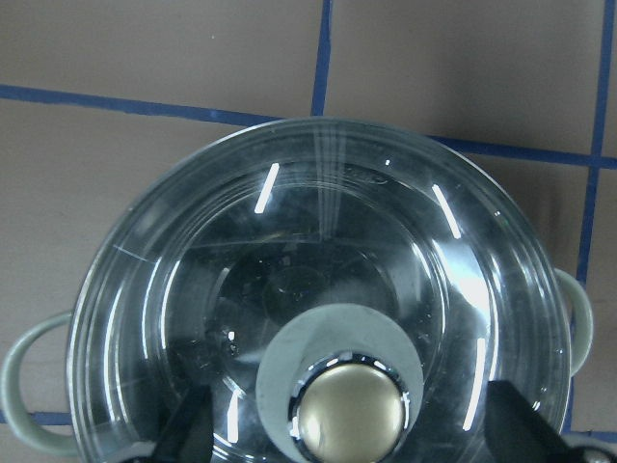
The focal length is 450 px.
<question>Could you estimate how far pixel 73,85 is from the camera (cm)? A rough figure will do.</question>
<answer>It's roughly 32 centimeters from the lens.</answer>
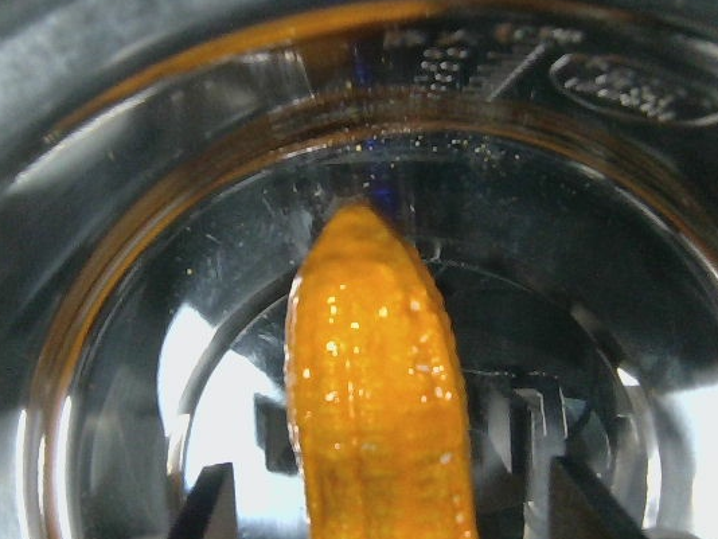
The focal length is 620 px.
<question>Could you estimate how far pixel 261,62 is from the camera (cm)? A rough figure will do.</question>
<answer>It's roughly 12 centimeters from the lens.</answer>
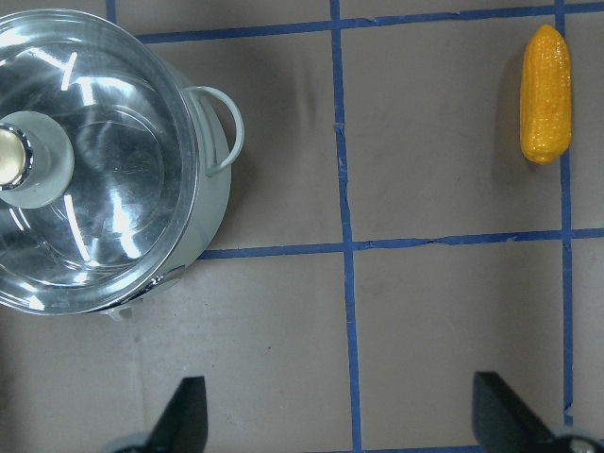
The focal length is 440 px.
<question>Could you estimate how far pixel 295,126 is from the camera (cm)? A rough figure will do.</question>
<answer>It's roughly 47 centimeters from the lens.</answer>
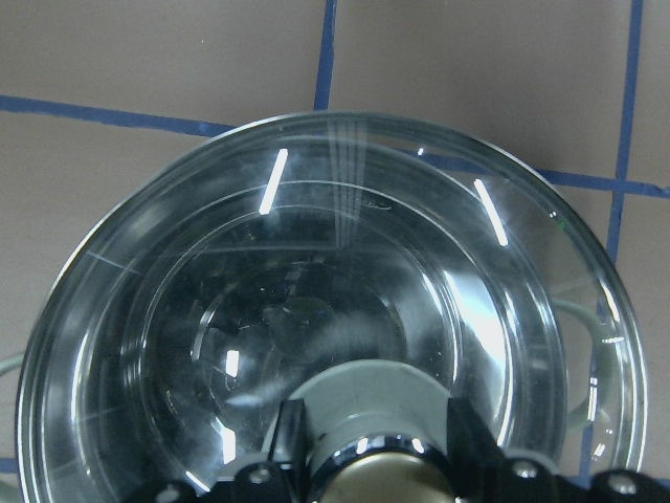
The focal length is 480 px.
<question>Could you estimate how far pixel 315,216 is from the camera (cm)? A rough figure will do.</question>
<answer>It's roughly 25 centimeters from the lens.</answer>
